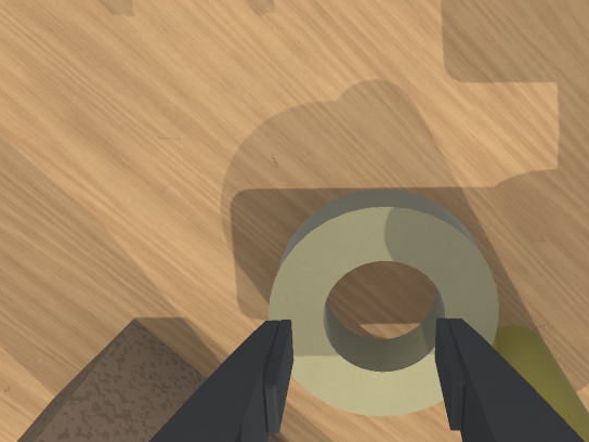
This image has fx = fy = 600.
Question: Relative to my gripper, is the box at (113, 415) on the left or the right?
Answer: My answer: left.

Question: Next target the roll of tape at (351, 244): what gripper-frame move gets the fingertips there?
Answer: 0.003m to the left, 0.008m up and 0.035m forward.

Question: From the wrist camera's point of view, how high or low is the box relative to the gripper's aim?
Answer: Target offset 0.027m down.

Question: What's the approach-axis offset to the box from the fingertips?
Answer: 0.014m more.

